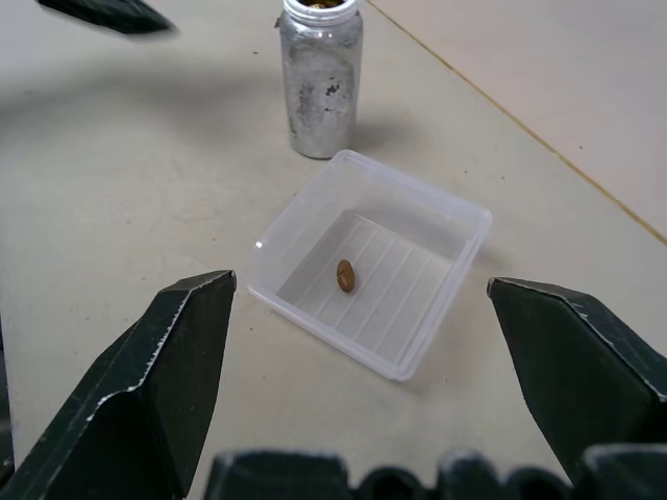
The spot at pixel (591, 413) sits 6.8 centimetres from the camera.
From the viewpoint of this photo, the spot at pixel (323, 261) is 27.4 centimetres away.
A straight line from the spot at pixel (174, 222) to the spot at pixel (384, 260) would be 14.6 centimetres long.
The depth of the spot at pixel (352, 263) is 27.2 centimetres.
The spot at pixel (315, 278) lies at a distance from the spot at pixel (591, 413) of about 20.5 centimetres.
The spot at pixel (384, 260) appears at a camera distance of 27.3 centimetres.
Seen from the camera, the spot at pixel (174, 222) lies at a depth of 28.5 centimetres.
